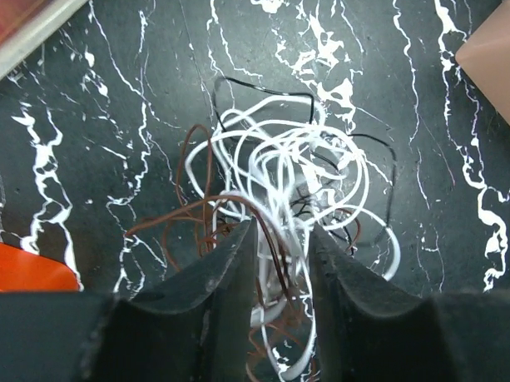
Question: Give the horizontal offset in the image from the fingertips to the book. Reply in plain English.
Answer: About 17.4 cm to the left, I think.

Question: If the hand keeps moving straight where it points, how far until the fingertips are level with the book? Reply in plain English.
Answer: Approx. 13.9 cm.

